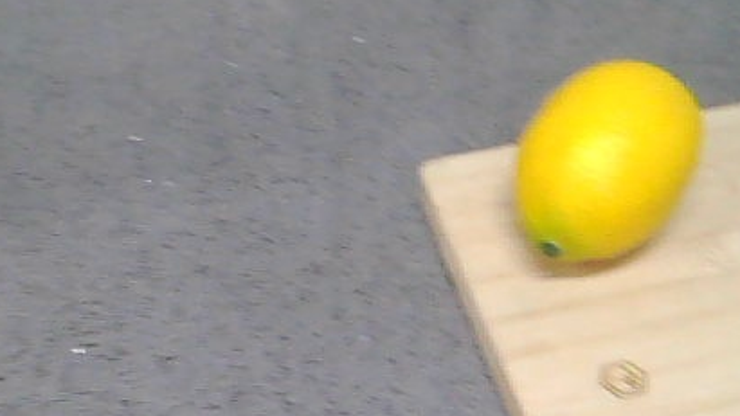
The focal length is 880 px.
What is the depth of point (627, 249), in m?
0.341
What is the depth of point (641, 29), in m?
0.492
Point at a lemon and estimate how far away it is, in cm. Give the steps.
Location: (611, 146)
Opposite edges: (553, 256), (654, 65)
Span in the image = sqrt((654 - 553)^2 + (256 - 65)^2) = 216 px
Physical span: about 8.0 cm
Depth = focal length * physical span / span in the image = 880 * 8.0 / 216 = 32.6 cm
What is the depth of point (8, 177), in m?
0.422
